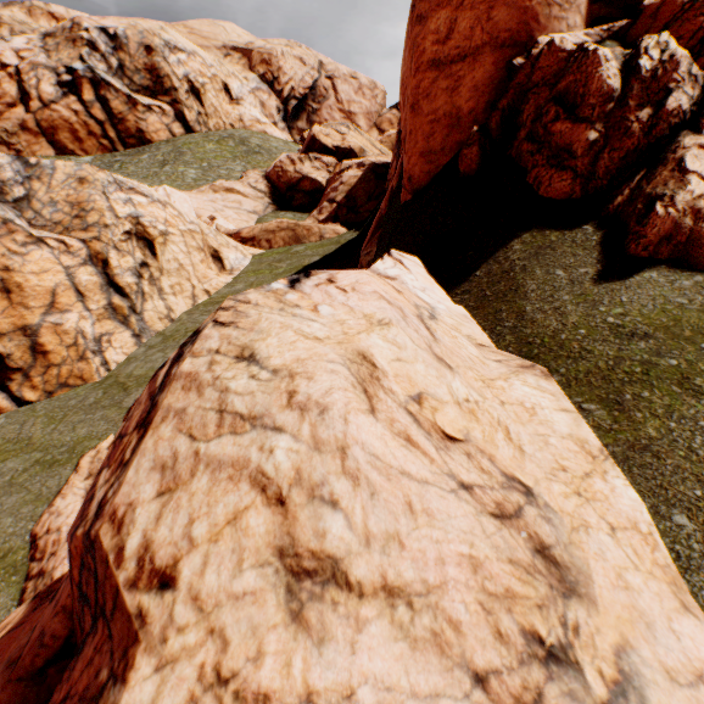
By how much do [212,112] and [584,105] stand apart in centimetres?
6270

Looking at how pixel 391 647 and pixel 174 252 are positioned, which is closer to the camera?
pixel 391 647

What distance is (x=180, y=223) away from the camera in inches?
715

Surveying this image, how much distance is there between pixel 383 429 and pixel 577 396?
8.23 feet

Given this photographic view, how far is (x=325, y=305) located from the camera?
3.63m

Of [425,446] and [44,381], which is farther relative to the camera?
[44,381]

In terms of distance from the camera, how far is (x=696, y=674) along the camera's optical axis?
2.28 meters

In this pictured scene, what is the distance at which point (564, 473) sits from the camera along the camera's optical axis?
125 inches

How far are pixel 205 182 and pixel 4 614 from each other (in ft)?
118

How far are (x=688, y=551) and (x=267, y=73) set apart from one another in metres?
80.8

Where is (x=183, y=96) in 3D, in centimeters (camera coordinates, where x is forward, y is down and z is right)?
(5016, -3347, -2210)

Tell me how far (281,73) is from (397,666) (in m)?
81.1

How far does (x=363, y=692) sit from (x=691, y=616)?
2.24 metres

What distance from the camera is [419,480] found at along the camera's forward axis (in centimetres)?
250

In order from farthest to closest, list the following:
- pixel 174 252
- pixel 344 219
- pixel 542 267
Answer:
1. pixel 344 219
2. pixel 174 252
3. pixel 542 267

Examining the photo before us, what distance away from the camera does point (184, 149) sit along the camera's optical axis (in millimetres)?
44543

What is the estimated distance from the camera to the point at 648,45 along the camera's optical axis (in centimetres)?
574

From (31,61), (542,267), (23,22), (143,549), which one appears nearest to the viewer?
(143,549)

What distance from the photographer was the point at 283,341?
305cm

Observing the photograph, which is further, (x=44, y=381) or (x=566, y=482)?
(x=44, y=381)

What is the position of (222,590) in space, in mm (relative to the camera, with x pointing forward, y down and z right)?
(2033, 1219, -666)

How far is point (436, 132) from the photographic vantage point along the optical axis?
8700mm

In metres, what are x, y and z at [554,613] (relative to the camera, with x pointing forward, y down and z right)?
(2.38, 1.56, 1.21)
